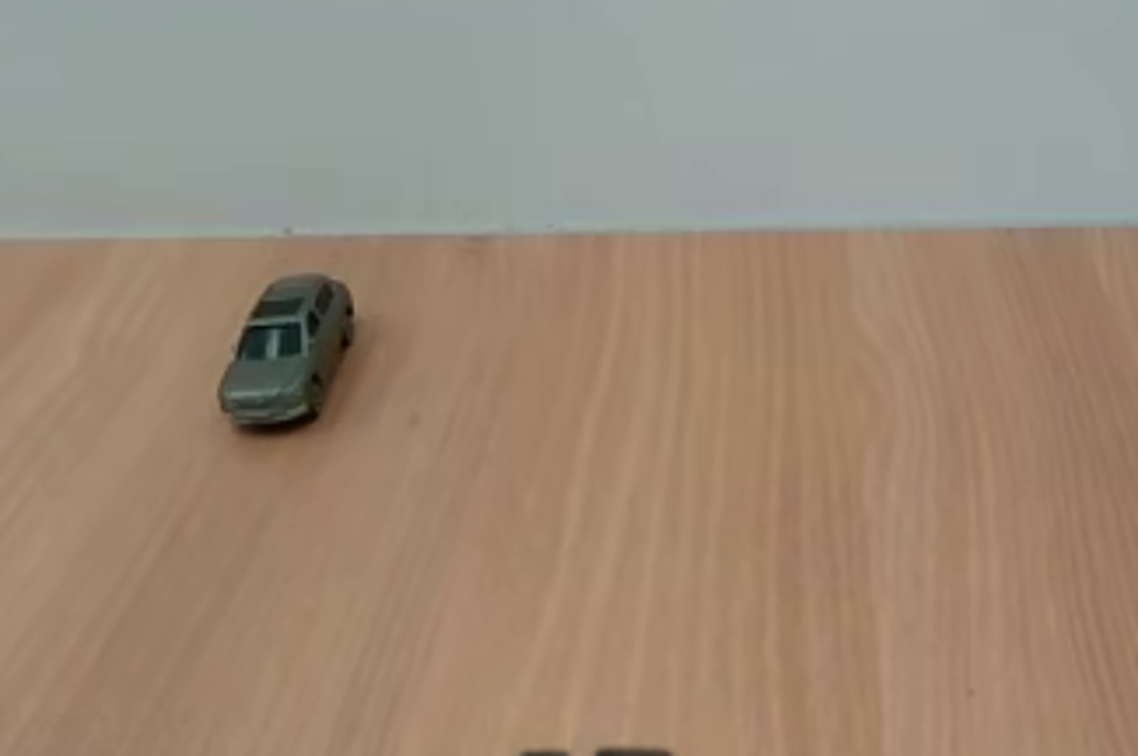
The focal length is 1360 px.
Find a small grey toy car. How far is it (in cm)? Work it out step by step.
Location: (295, 337)
Opposite edges: (242, 332), (335, 372)
Size in pixels = sqrt((335 - 242)^2 + (372 - 332)^2) = 101 px
True size ≈ 2.9 cm
Depth = focal length * true size / size in pixels = 1360 * 2.9 / 101 = 39.0 cm
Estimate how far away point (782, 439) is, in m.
0.381
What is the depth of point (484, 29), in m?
0.449
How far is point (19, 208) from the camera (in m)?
0.490
